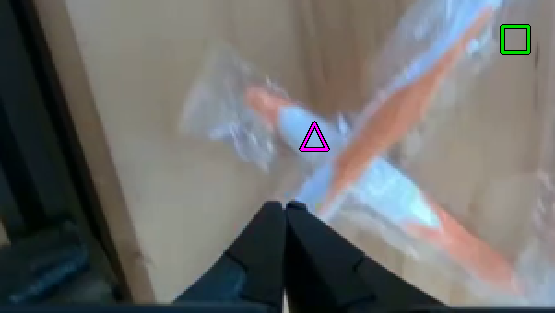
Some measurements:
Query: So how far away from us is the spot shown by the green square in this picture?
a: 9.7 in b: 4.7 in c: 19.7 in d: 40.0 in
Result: b: 4.7 in
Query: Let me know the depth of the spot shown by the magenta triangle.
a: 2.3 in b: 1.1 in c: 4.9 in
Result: c: 4.9 in
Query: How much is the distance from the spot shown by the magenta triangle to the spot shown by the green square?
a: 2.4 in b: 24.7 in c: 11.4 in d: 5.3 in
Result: a: 2.4 in
